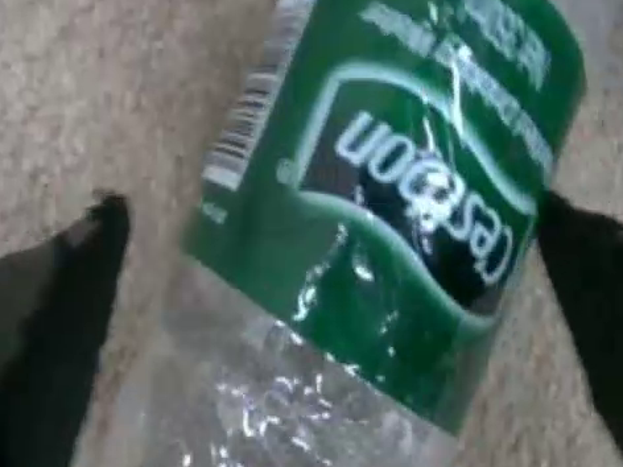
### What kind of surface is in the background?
A beige, speckled, carpet-like surface

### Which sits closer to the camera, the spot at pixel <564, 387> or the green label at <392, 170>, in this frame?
The green label at <392, 170>.

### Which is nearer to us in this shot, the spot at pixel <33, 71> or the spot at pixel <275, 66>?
The spot at pixel <275, 66>.

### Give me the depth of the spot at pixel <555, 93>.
115 millimetres.

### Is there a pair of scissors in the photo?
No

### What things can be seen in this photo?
A clear plastic bottle with a green label, and dark gripper fingers

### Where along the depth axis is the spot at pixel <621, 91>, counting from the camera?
171 millimetres.

